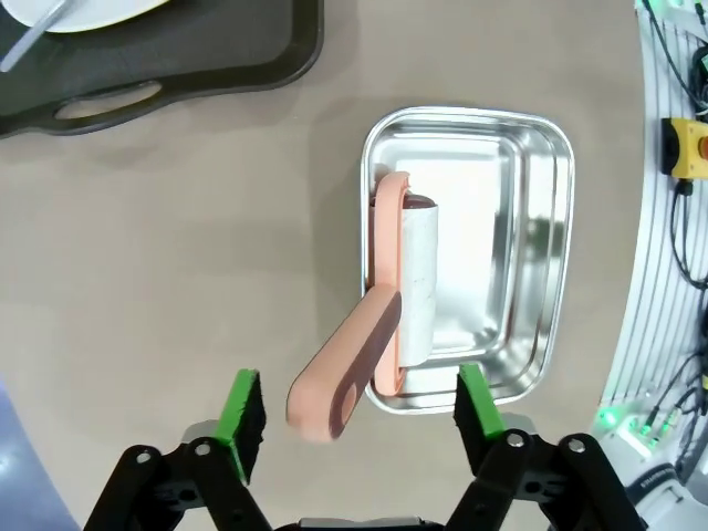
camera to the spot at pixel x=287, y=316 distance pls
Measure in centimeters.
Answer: 27.9 centimeters
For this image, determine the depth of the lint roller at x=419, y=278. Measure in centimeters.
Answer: 22.7 centimeters
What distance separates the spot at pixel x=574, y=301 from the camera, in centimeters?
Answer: 29.7 centimeters
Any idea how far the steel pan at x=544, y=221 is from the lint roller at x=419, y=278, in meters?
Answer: 0.094 meters
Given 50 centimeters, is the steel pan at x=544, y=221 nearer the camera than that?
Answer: yes
